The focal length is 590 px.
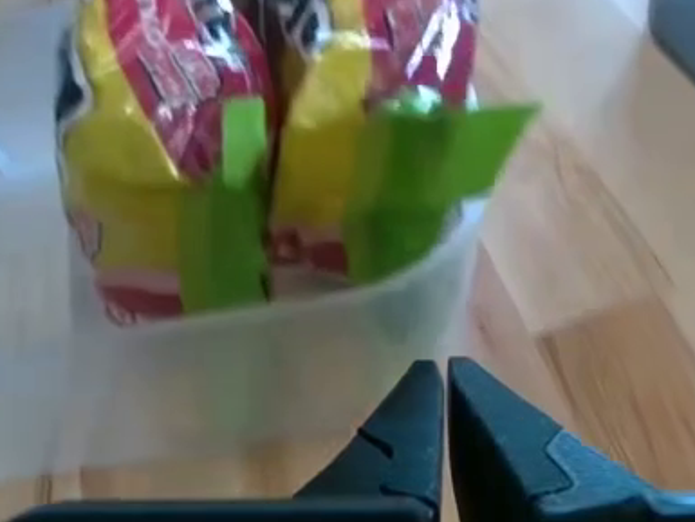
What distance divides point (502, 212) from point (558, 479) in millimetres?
133

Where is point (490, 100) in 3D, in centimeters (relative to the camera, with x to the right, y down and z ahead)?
(5.2, -5.8, 21.0)

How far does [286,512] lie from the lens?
0.115ft

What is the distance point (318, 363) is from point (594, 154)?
112mm

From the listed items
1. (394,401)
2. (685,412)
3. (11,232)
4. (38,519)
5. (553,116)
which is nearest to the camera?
(38,519)

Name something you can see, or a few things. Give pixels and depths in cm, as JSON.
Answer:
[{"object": "bin", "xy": [325, 356], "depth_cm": 17.0}]

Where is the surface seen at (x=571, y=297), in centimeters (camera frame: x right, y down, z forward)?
(6.4, 1.0, 16.4)

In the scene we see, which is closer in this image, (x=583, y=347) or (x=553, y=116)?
(x=583, y=347)

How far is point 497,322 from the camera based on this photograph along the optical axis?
0.541ft

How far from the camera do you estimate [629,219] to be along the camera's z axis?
17.3cm

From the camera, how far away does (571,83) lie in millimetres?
206

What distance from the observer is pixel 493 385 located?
8.8 centimetres

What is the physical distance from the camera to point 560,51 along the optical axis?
216 mm

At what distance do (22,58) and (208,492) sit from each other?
0.754ft

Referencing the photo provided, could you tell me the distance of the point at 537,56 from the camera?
0.22 meters

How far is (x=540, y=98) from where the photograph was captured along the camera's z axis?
0.676 feet

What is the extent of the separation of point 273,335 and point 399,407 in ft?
0.33

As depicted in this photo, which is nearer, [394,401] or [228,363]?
[394,401]
